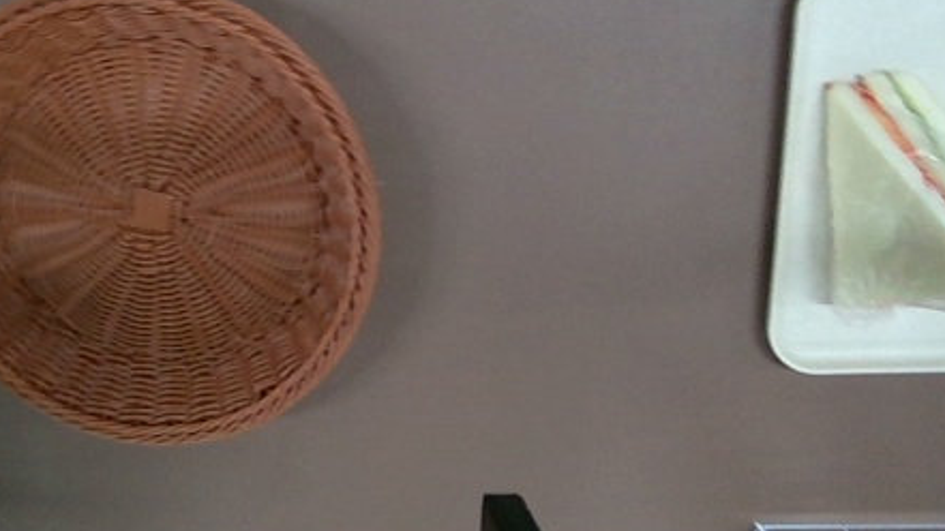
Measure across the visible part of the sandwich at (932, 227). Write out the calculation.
Physical size ≈ 13.0 cm
Edge pixels: (927, 93), (936, 307)
Size in pixels = sqrt((936 - 927)^2 + (307 - 93)^2) = 214 px
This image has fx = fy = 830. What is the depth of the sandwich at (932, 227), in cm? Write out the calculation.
Depth = focal length * physical size / size in pixels = 830 * 13.0 / 214 = 50.4 cm
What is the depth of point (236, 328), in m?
0.56
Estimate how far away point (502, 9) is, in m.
0.51
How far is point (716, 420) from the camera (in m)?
0.57
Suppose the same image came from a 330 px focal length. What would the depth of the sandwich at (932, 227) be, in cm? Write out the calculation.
Depth = focal length * physical size / size in pixels = 330 * 13.0 / 214 = 20.0 cm
